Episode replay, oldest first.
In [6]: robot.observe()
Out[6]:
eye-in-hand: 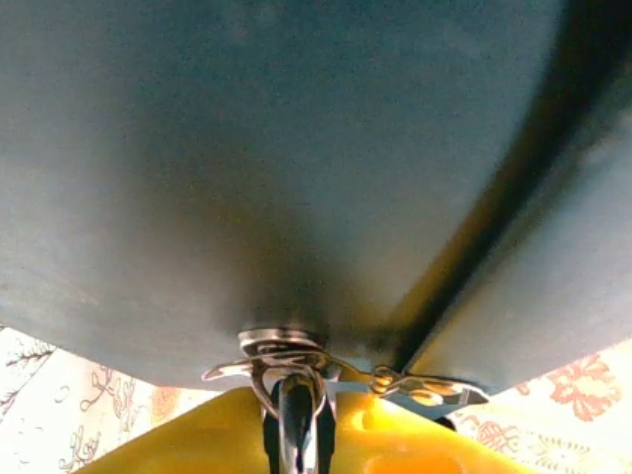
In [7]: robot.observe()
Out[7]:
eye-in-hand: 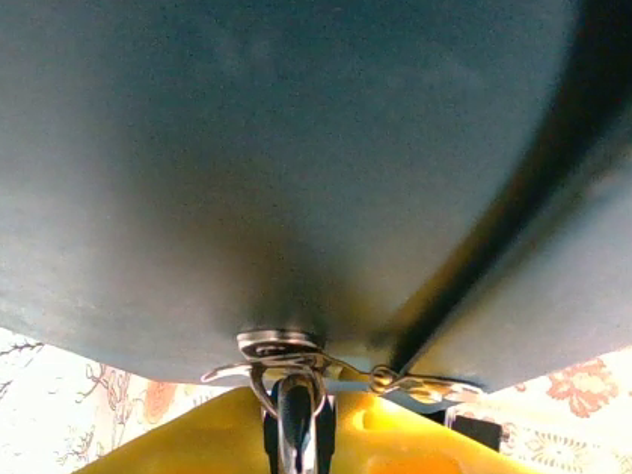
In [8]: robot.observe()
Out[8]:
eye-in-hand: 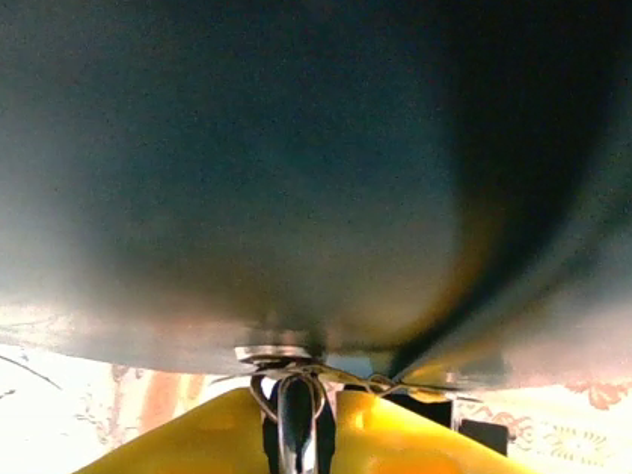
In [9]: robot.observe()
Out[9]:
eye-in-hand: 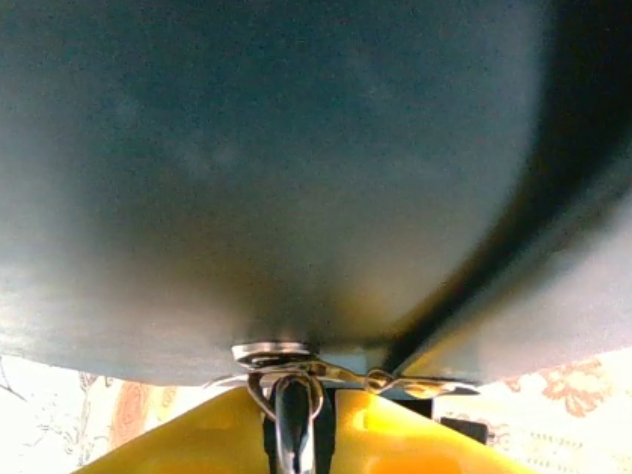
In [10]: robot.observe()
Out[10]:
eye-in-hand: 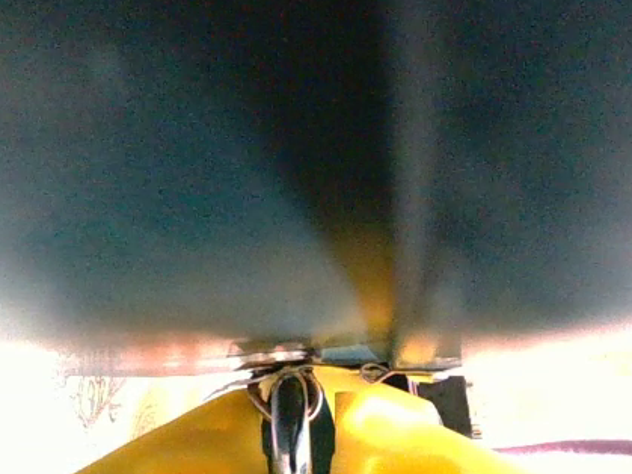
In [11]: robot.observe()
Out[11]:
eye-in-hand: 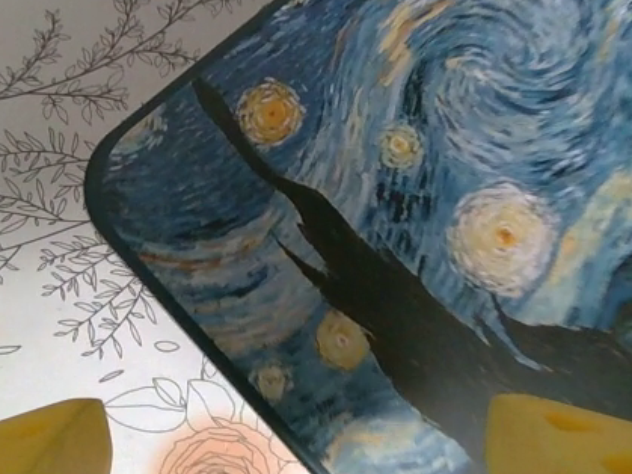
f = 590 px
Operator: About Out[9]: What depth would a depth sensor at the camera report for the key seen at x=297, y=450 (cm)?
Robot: about 7.2cm
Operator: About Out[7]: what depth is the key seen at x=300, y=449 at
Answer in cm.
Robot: about 7.0cm
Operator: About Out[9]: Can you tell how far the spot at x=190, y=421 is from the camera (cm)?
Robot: about 8.2cm
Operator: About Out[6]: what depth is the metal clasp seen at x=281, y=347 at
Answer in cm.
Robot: about 8.1cm
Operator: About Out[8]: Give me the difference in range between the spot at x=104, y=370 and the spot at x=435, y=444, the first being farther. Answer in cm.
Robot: about 9.8cm
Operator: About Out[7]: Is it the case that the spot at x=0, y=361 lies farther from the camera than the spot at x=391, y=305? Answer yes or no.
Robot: yes
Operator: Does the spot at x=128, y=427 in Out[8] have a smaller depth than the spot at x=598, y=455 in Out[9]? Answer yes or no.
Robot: yes
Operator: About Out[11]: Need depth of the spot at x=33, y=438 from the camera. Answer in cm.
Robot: about 7.6cm
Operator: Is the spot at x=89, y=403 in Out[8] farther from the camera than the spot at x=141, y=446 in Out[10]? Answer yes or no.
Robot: yes
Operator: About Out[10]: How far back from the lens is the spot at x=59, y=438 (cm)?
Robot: about 15.0cm
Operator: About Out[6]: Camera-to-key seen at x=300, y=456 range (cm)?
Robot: about 7.3cm
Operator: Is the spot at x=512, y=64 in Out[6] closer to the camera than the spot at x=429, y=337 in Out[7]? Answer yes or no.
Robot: yes
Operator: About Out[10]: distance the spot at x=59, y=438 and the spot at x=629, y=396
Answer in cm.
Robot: about 54.7cm
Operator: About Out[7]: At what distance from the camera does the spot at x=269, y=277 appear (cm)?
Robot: about 6.5cm
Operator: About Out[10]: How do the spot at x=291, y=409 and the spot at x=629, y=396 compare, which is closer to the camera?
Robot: the spot at x=291, y=409
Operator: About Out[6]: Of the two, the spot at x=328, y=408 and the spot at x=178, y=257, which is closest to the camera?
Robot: the spot at x=178, y=257
